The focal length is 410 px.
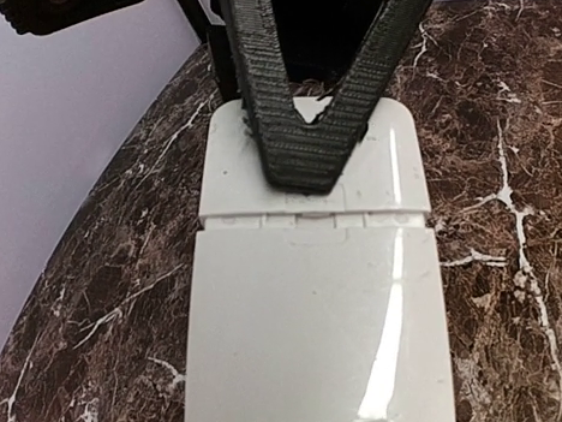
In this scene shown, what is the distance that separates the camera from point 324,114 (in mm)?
90

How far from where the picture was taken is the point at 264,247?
8.9 centimetres

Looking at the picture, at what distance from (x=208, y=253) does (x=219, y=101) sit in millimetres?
569

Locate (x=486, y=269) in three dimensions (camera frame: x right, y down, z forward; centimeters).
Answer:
(15.9, 4.6, 29.0)

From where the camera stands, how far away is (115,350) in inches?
15.42

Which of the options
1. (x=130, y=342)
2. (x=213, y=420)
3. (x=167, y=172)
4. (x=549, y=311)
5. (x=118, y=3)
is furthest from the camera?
(x=167, y=172)

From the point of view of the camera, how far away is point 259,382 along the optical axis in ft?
0.247

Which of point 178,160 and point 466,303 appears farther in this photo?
point 178,160

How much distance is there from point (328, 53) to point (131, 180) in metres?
0.497

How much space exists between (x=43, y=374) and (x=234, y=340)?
46.7 centimetres

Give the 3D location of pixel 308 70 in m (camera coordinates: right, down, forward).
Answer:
(0.010, -0.054, 0.153)

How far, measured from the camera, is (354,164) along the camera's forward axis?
93 mm

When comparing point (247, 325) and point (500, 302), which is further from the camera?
point (500, 302)

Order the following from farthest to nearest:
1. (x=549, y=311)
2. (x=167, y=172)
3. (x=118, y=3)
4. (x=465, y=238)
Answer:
1. (x=167, y=172)
2. (x=465, y=238)
3. (x=549, y=311)
4. (x=118, y=3)

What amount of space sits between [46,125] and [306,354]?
65.0 centimetres

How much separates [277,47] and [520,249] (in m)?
0.283

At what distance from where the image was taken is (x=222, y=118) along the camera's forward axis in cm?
10.3

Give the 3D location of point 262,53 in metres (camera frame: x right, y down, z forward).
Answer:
(-0.004, -0.035, 0.087)

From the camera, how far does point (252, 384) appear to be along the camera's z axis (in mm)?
75

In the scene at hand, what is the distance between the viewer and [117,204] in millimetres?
561

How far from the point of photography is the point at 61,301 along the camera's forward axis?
481mm

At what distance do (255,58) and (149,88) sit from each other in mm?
752
